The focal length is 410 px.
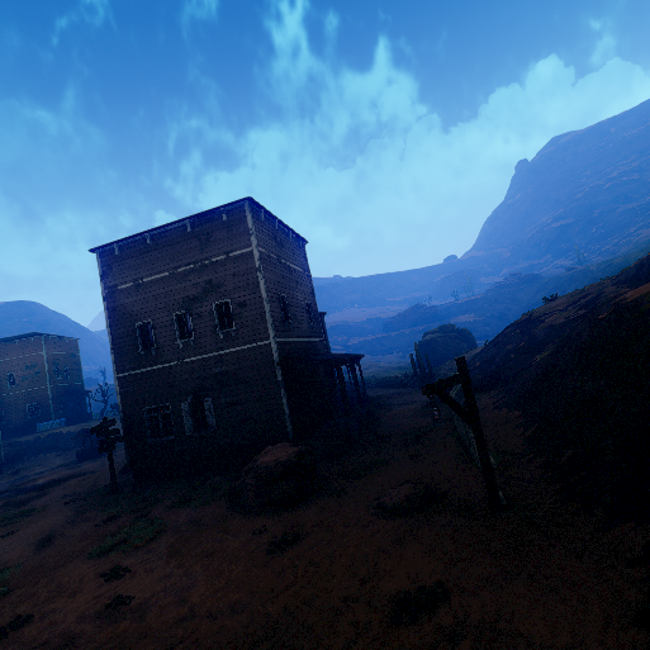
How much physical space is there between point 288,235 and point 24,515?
57.8 ft

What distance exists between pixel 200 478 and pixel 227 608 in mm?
9618

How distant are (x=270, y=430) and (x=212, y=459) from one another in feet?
10.0

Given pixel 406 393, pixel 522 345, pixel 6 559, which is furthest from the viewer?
pixel 406 393

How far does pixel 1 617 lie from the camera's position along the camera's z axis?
8.33m

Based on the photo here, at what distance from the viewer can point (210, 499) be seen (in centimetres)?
1344

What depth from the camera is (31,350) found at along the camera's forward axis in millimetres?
46858

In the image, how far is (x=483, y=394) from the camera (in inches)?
829

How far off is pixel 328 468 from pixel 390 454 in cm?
226

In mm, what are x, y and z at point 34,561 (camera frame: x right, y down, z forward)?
(-8007, 6521, 11122)

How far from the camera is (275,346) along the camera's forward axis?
54.3ft

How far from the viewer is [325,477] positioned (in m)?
13.5

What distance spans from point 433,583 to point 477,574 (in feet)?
2.16

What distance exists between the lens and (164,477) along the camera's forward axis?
1745 centimetres

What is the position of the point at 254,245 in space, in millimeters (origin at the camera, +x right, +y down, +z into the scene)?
(-3017, -3369, 16931)

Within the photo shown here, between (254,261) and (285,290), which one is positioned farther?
(285,290)

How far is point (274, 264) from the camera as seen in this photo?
18.7 meters

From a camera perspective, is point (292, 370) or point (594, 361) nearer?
point (594, 361)

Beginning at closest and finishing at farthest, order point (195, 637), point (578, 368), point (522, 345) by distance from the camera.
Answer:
point (195, 637) → point (578, 368) → point (522, 345)

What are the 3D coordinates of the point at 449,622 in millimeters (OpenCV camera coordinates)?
(1619, 3903, 5475)

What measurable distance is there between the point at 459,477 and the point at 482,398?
10762mm

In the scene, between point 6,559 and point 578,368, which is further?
point 6,559

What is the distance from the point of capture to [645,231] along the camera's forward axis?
8026 centimetres
